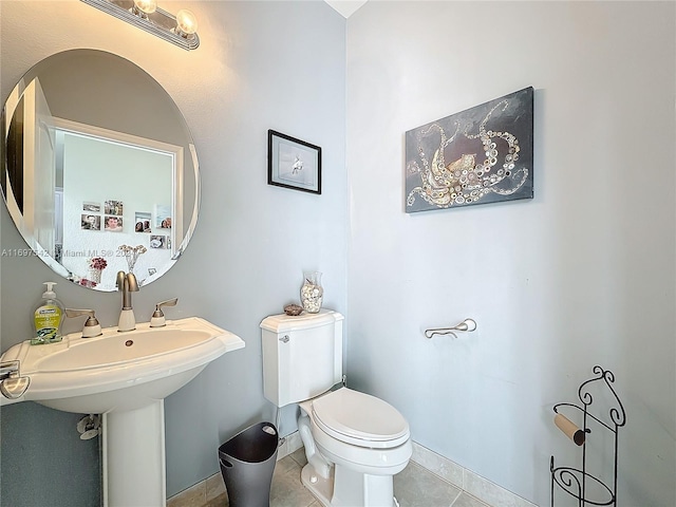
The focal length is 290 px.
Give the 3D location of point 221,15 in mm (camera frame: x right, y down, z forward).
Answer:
(-546, -1115, 1375)

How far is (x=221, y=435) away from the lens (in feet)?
4.58

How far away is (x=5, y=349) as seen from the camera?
0.94 meters

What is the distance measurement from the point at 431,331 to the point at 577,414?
0.61 meters

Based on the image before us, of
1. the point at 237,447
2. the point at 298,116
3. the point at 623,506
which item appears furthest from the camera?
the point at 298,116

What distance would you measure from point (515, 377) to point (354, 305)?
953mm

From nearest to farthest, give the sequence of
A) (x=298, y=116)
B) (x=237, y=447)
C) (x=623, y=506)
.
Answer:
(x=623, y=506) → (x=237, y=447) → (x=298, y=116)

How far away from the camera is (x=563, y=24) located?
44.0 inches

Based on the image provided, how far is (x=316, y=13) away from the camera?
69.8 inches

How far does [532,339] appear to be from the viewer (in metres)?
1.21

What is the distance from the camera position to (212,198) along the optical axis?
1360mm

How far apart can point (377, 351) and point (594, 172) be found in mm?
1329

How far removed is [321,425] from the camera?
1.22 meters

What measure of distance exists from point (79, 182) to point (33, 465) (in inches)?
38.4

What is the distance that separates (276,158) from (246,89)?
355 millimetres

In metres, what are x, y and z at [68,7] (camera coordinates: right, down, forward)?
(-0.95, -0.86, 1.03)

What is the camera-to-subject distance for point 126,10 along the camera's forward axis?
1.08 metres

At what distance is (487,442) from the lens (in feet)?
4.41

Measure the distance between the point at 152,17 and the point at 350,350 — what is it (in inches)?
75.8

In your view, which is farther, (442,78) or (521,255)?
(442,78)

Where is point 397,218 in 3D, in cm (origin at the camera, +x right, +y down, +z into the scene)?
(34, -20, 168)

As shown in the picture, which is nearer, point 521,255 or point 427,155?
point 521,255
